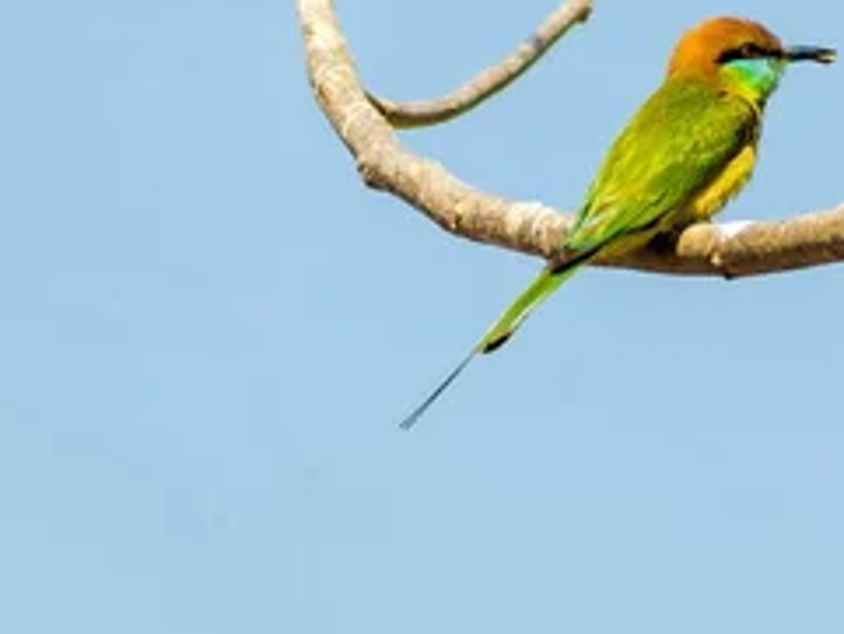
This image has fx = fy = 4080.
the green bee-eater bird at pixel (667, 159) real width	0.04 m
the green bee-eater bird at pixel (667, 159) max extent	0.20 m
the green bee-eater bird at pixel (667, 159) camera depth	1.44 m
